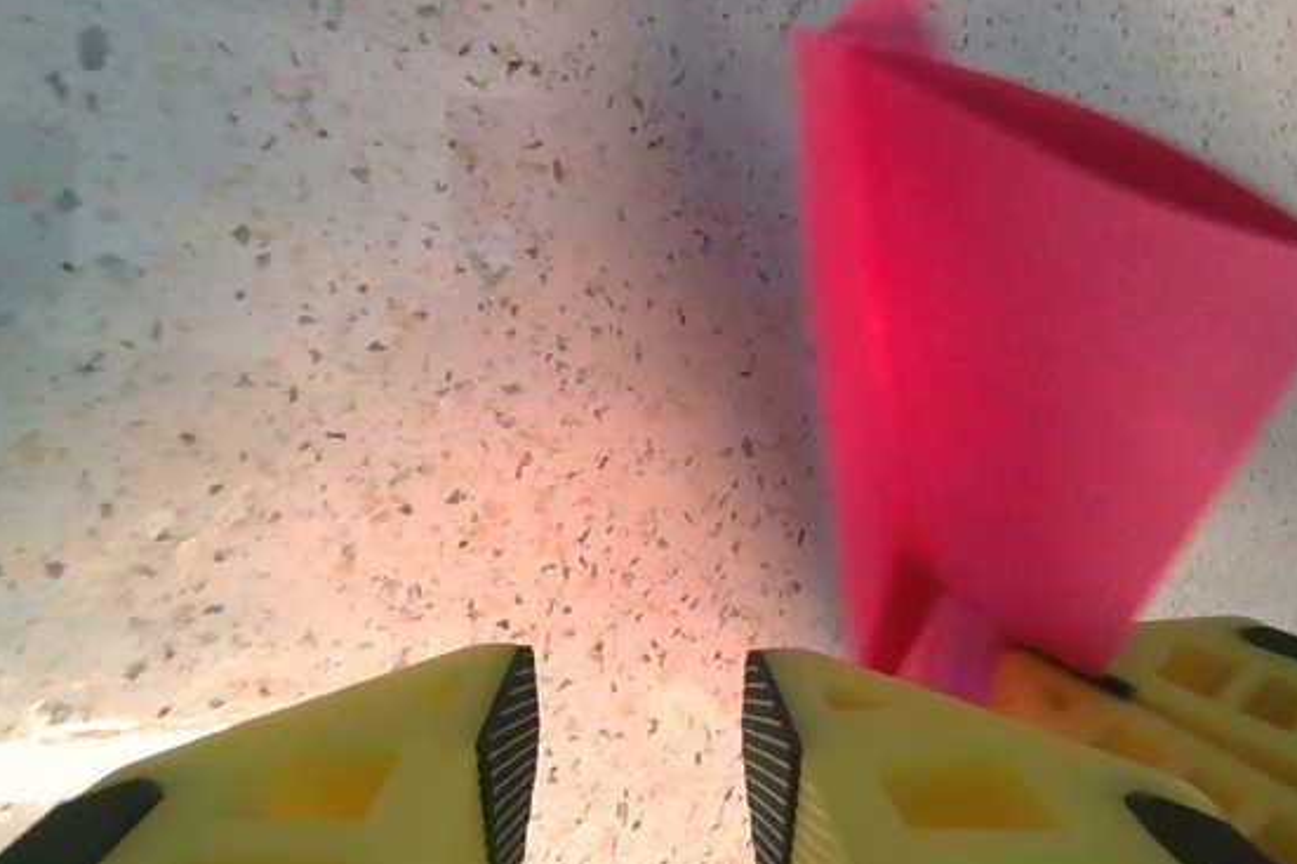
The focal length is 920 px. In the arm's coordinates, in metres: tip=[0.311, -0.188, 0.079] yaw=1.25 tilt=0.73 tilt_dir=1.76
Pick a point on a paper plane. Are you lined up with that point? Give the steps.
Paper plane: pixel (1053, 401)
Going straight down, the gripper lands at: (376, 516)
Offset right in the picture ≈ 0.065 m
Offset up in the picture ≈ 0.023 m
Picture right, in the arm's axes = (cos(yaw), sin(yaw)) = (cos(1.25), sin(1.25)) = (0.315, 0.949)
Picture up, in the arm's axes = (-sin(yaw), cos(yaw)) = (-0.949, 0.315)
Move = offset right × picture right + offset up × picture up = 0.065 × (0.315, 0.949) + 0.023 × (-0.949, 0.315) = (-0.001, 0.069) m
Target = tip + move = (0.311, -0.188) + (-0.001, 0.069) = (0.310, -0.119) m
Length of the move = √((-0.001)² + 0.069²) = 0.069 m
Lined up (within 0.02 m)? 0.069 ≥ 0.02, so no
